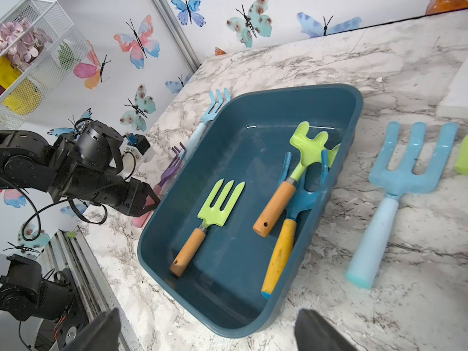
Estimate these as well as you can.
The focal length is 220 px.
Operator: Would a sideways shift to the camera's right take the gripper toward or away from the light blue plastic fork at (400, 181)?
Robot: toward
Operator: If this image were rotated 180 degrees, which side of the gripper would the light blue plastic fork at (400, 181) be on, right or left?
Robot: left
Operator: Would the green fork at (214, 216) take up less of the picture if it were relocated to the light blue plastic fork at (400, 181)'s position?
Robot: no
